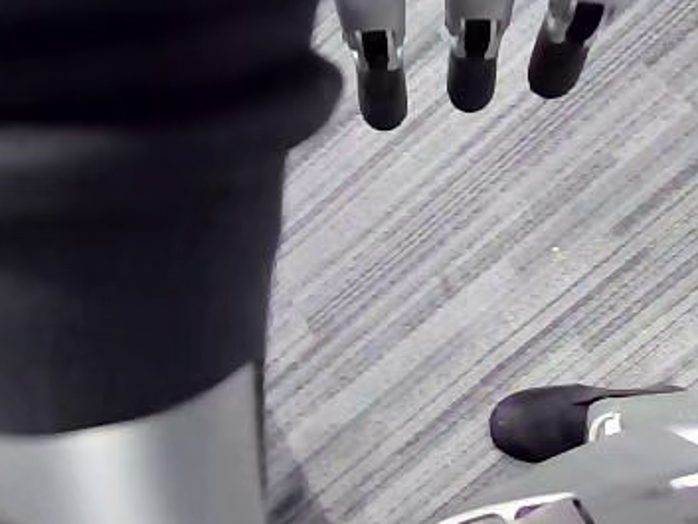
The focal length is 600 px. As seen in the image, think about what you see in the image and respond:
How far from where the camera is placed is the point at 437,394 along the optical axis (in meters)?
0.615

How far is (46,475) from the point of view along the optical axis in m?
0.066

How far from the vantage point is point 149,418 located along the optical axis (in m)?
0.066

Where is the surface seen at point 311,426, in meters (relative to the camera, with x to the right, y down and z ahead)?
(-0.040, 0.179, 0.668)

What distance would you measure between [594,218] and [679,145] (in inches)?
4.23

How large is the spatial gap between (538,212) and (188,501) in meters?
0.583

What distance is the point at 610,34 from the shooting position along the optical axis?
0.613 metres

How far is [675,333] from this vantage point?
20.71 inches

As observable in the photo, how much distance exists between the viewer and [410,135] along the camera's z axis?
0.697 metres

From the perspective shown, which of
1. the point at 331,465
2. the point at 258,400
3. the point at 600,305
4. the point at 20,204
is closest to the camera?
the point at 20,204

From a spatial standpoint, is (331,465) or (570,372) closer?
(570,372)

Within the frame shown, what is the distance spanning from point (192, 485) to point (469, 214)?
594mm

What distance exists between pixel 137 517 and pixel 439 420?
567 millimetres

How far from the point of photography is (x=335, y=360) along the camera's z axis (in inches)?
26.49

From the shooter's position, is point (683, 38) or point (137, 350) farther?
point (683, 38)

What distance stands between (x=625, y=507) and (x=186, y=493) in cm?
12.5

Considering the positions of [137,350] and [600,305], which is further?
[600,305]

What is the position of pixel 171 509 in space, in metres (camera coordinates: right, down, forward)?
(-0.020, 0.028, 0.070)

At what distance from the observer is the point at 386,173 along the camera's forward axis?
0.700 metres

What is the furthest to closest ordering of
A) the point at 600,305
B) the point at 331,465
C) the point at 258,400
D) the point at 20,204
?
the point at 331,465 > the point at 600,305 > the point at 258,400 > the point at 20,204

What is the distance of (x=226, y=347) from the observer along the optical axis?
6.8cm

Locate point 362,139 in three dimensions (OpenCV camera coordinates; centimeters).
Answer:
(1.7, -15.1, 72.5)
